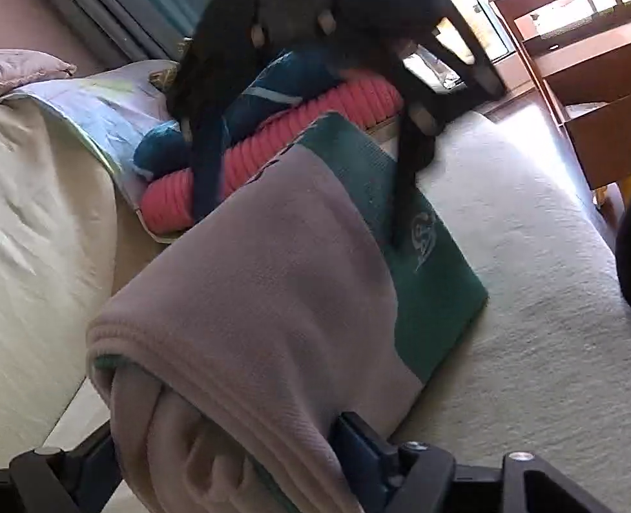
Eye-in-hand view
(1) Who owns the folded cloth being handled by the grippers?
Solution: The photo doesn't show who owns the cloth, so I can't tell.
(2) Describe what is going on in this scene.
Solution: Black robot grippers are handling a folded, soft-looking cloth on a pale, cushioned surface indoors. Other rolled or folded fabrics lie behind it, near a pillow and curtains. Bright light comes in from the far side of the room.
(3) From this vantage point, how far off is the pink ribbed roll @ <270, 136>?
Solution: approx. 0.750 m
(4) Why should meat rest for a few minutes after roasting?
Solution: Resting helps the meat hold on to its juices, so less runs out when you slice it.
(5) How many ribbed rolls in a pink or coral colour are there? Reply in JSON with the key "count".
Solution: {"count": 1}
